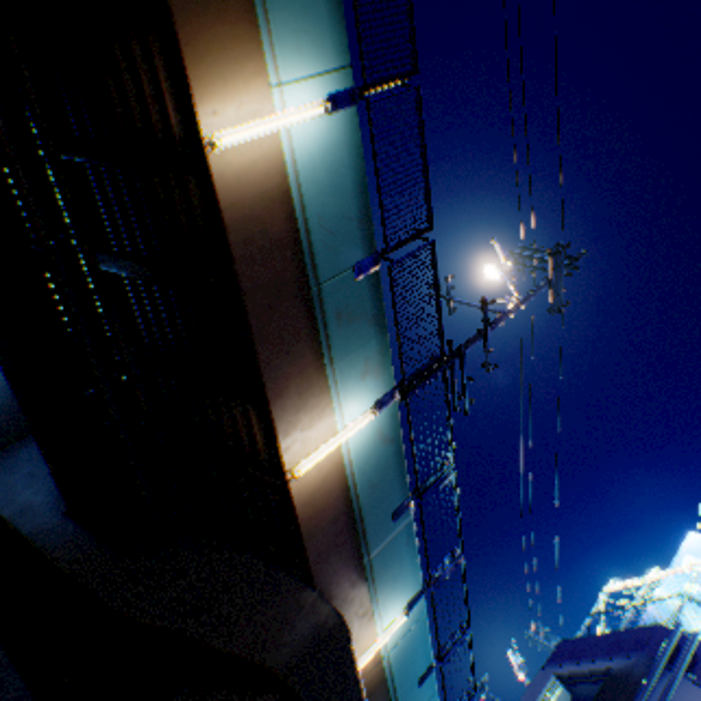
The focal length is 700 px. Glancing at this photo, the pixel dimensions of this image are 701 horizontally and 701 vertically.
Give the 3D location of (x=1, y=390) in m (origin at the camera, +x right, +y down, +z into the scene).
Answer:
(-7.62, 0.86, 16.73)

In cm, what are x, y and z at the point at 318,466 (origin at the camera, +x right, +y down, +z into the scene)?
(-42, 185, 1137)

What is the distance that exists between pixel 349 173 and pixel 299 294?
190cm

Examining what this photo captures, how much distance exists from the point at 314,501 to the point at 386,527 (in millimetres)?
2276

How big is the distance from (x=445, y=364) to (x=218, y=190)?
7.06 m

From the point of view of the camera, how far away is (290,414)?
10.6 metres

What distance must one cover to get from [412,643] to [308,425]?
6.93 metres

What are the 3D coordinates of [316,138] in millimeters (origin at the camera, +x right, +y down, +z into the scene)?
(-393, -2877, 9443)

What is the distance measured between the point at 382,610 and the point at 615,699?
18.4ft

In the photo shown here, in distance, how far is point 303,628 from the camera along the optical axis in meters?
11.5

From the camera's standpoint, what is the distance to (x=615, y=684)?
15046 mm

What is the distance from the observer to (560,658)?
18.0 meters

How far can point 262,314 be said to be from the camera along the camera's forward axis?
966 centimetres

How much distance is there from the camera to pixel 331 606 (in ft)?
38.6

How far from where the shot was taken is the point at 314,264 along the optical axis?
10.1 m

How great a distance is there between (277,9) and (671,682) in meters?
14.7

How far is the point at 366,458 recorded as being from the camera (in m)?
12.2

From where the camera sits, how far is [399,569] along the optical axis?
13.9 metres
